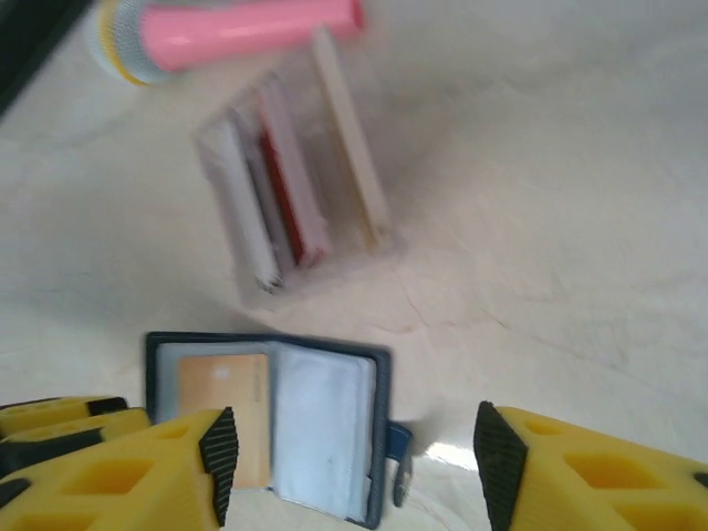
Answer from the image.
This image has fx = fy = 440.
tool tip to the open card holder @ (321, 415) along axis (cm) = 12
gripper tip distance to the pink microphone @ (221, 33) (cm) = 25
the box @ (382, 238) distance along gripper axis (cm) = 10
the box @ (382, 238) lateral position vs fingertips (cm; positive means right) = 1
forward distance from fingertips along the gripper's axis to the cards @ (290, 188) (cm) = 12
the open card holder @ (321, 415) side-to-side offset relative to the gripper (cm; count right as positive) = -2
